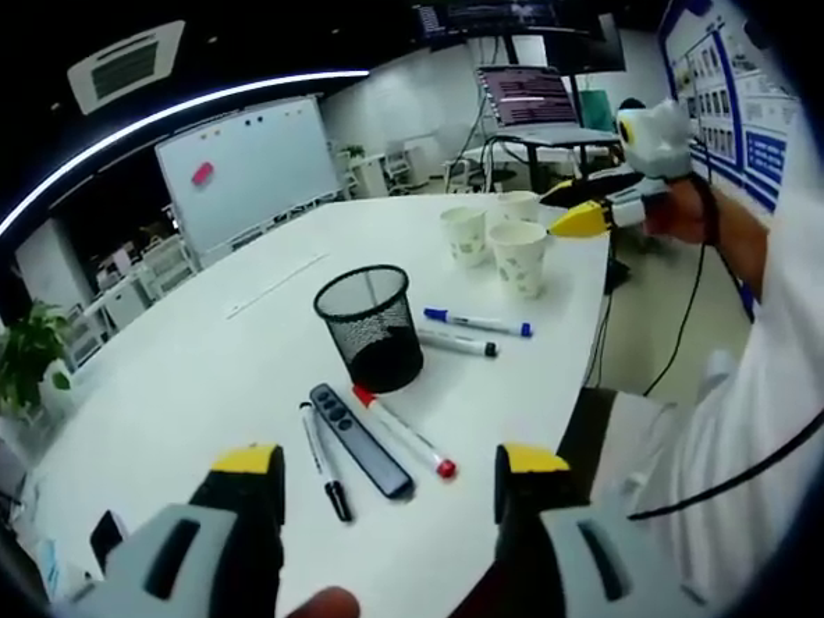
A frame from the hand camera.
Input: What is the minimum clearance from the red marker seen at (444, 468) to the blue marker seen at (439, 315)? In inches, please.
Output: 4.9
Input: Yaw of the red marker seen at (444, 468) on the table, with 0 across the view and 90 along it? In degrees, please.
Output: 48
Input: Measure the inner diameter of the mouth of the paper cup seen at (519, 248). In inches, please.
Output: 2.6
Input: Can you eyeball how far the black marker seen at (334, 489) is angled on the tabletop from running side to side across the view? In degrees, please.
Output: 61
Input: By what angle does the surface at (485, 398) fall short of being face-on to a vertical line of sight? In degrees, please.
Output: 0
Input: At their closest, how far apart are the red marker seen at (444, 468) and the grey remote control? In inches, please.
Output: 0.5
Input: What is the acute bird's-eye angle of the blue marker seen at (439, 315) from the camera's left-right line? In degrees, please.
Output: 31
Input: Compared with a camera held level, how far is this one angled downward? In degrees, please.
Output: 33
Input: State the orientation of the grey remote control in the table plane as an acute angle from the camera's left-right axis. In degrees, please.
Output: 49
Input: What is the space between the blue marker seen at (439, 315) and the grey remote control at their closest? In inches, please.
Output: 5.8
